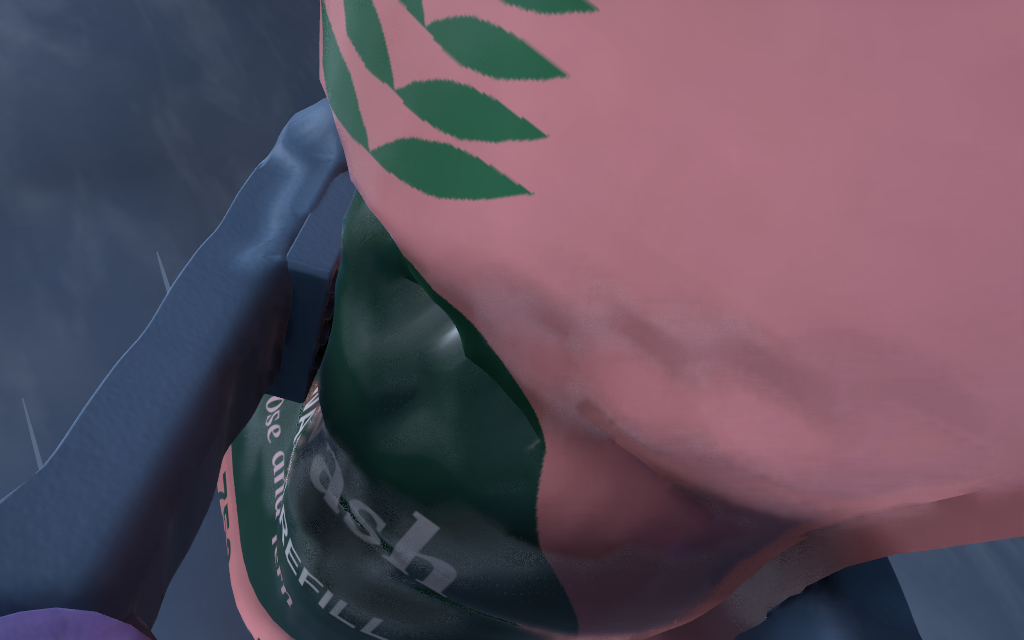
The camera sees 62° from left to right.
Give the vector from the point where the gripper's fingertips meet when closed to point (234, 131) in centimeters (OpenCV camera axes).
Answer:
(-9.6, -5.1, 15.8)

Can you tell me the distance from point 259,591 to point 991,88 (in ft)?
0.413

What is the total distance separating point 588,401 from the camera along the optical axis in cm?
7.6

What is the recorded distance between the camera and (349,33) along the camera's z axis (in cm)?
7.4

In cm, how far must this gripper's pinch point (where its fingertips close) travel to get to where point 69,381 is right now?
15.9

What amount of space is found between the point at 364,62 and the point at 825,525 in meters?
0.059

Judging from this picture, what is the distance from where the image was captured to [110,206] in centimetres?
26.4

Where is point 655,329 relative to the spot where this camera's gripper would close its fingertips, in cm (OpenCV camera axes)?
(1.1, 1.5, -6.8)

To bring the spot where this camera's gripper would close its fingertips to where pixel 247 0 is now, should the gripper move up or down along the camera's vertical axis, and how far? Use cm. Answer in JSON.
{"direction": "up", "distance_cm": 11.0}

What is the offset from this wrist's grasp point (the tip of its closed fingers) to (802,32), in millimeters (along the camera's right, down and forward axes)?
(16, -2, -87)

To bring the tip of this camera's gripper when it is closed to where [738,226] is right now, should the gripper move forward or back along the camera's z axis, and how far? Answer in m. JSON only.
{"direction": "back", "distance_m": 0.078}

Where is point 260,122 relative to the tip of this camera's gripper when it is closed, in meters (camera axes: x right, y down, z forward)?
(-0.089, -0.056, 0.163)

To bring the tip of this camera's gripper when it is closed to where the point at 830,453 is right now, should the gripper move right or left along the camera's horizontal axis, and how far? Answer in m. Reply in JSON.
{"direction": "right", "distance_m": 0.024}

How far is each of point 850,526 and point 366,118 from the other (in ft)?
0.189

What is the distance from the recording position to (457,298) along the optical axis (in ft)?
0.261

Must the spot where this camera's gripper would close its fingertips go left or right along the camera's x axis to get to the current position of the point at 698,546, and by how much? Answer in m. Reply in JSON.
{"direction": "right", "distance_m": 0.018}

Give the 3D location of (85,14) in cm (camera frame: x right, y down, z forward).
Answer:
(-15.2, -10.9, 30.2)

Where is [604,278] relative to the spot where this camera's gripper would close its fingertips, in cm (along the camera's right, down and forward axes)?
(0.7, 1.1, -6.8)

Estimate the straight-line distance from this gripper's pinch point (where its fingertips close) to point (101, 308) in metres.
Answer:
0.163

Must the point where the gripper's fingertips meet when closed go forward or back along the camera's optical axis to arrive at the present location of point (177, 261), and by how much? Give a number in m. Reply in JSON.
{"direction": "forward", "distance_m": 0.125}
